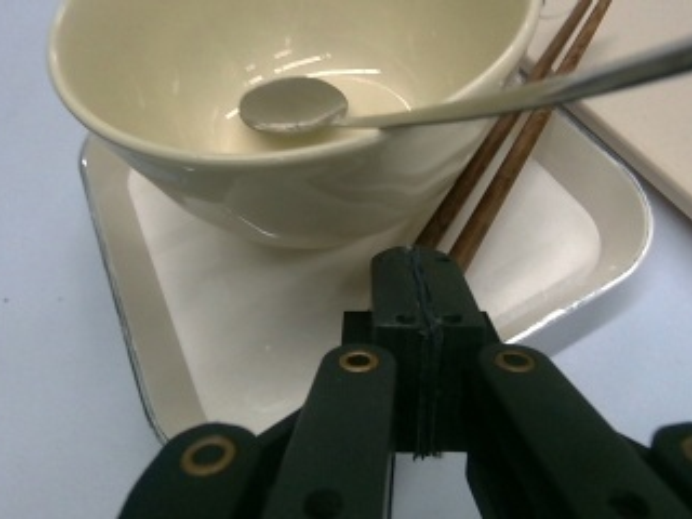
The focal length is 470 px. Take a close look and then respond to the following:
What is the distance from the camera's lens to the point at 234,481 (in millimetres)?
53

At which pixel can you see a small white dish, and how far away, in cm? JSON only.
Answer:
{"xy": [574, 217], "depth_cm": 15.0}

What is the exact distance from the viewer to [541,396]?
62mm

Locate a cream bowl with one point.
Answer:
(260, 152)

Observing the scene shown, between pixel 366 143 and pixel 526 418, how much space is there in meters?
0.053

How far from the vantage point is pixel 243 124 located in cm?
16.7

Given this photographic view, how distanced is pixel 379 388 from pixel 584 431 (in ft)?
0.086

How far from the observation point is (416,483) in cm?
11.6

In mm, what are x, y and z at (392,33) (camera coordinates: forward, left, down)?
(165, -17, -80)

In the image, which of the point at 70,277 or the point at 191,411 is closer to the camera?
the point at 191,411

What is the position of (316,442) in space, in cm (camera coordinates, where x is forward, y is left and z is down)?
(5.6, 0.3, 2.2)

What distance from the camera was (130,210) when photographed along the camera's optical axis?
0.169 meters

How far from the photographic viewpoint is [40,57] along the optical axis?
0.235 m

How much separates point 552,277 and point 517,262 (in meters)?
0.011

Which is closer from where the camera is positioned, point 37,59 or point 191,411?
point 191,411

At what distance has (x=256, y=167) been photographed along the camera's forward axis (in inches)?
3.49

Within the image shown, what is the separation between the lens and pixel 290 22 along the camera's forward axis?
0.558ft

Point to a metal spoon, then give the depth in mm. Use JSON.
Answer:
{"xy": [295, 104], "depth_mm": 162}
